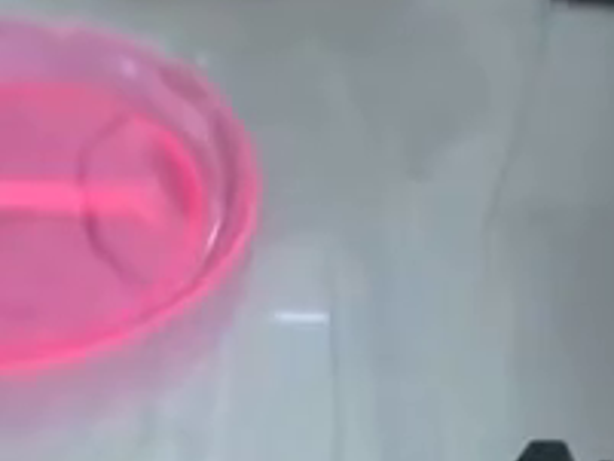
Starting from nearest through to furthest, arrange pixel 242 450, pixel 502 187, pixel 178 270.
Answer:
pixel 242 450 < pixel 178 270 < pixel 502 187

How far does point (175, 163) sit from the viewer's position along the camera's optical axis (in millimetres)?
341

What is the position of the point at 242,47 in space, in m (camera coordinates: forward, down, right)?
(0.399, -0.070, -0.023)

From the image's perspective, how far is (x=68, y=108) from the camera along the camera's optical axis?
1.156 feet

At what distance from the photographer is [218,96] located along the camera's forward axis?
35.8 cm

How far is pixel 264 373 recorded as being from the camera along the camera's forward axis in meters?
0.285

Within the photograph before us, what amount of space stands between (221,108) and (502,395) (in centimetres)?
14.2

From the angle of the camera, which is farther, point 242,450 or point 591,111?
point 591,111

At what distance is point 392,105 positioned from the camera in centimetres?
38.4

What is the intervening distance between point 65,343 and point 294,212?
90mm

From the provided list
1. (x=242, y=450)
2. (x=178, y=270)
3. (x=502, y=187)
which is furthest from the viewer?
(x=502, y=187)

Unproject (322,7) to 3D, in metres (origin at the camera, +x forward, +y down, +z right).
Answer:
(0.428, -0.093, 0.008)

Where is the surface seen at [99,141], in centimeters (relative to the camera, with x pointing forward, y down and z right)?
(34.5, -2.8, -6.7)

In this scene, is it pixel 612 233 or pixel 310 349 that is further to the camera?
pixel 612 233

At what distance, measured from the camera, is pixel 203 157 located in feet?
1.125

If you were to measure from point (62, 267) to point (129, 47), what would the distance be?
99mm

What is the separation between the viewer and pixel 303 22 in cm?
41.7

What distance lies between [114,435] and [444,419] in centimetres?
8.9

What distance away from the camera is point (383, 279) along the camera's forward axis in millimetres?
316

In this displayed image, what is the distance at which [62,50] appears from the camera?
36.5cm

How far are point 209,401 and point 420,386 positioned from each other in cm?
6.0

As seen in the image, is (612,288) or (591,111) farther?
(591,111)

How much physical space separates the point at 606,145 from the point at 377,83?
0.093 meters
